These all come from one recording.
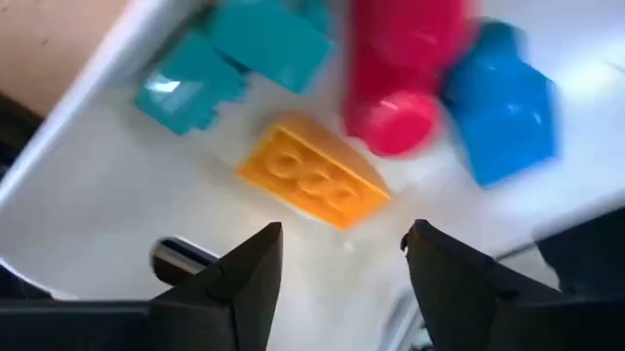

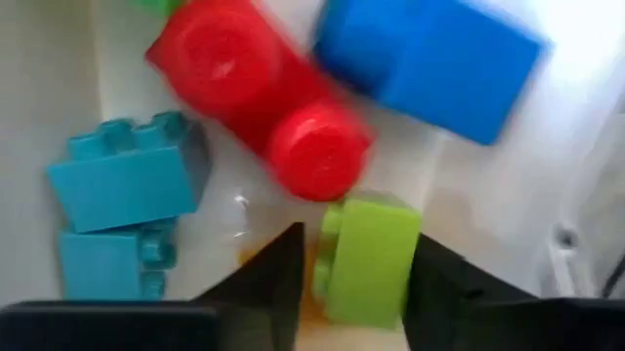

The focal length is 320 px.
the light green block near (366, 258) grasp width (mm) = 25
